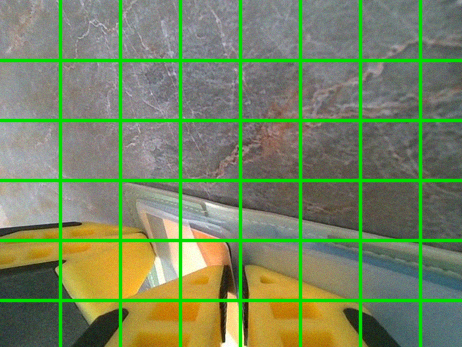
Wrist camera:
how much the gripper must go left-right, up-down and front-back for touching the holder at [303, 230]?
Roughly 0.018 metres right, 0.025 metres up and 0.008 metres back.
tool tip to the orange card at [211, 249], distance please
I estimate 0.012 metres.
